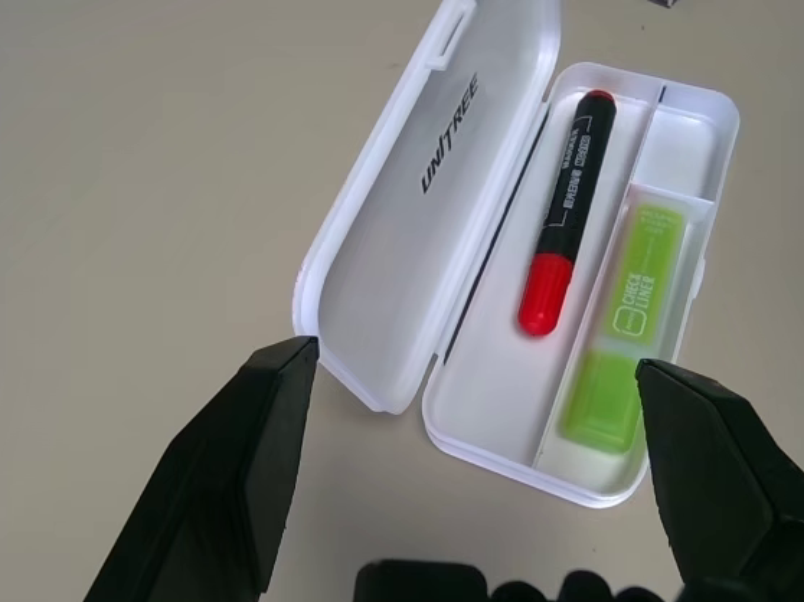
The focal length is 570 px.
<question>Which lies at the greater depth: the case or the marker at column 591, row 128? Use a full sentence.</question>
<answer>Depth comparison of the case and the marker at column 591, row 128: the farther is the marker.</answer>
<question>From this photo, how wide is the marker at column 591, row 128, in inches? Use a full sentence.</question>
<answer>Measured across, the marker at column 591, row 128 comes to 0.6 inches.</answer>
